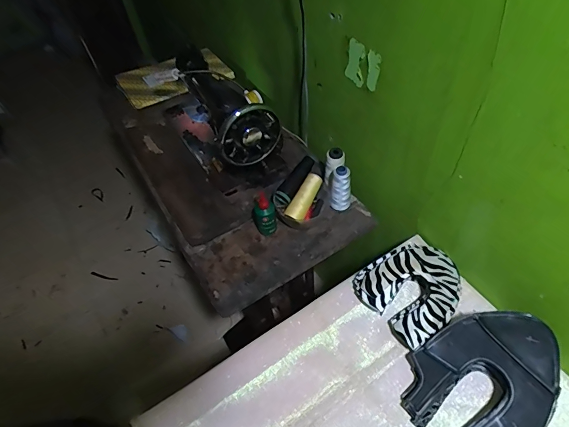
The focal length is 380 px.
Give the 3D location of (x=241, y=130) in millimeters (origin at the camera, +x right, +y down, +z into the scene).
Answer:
(-84, -169, 780)

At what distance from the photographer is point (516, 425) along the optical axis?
1.712 ft

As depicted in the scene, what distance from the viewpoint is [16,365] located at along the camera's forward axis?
1.587 meters

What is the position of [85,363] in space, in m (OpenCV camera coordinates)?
(-0.759, 0.575, 1.545)

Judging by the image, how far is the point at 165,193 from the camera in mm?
968

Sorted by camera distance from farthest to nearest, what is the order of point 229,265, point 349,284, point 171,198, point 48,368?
point 48,368 > point 171,198 > point 229,265 > point 349,284

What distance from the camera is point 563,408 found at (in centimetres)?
56.6

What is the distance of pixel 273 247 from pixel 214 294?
0.509ft

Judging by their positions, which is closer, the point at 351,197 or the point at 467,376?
the point at 467,376

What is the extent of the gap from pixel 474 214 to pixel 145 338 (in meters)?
1.341

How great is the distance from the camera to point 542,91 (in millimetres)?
433

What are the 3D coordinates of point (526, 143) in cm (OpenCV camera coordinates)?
(32.7, -9.5, 48.6)

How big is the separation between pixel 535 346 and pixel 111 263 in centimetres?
171.8

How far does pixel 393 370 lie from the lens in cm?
63.7

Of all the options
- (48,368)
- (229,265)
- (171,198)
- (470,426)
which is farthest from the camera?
(48,368)

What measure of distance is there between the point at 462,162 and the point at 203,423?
0.590 meters

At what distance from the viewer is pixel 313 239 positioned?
82.2 cm

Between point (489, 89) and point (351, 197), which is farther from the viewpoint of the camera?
point (351, 197)

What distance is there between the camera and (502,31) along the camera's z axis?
44.7 cm

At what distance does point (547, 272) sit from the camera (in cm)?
54.3

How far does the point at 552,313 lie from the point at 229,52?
46.19 inches

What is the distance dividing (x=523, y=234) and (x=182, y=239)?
671 millimetres
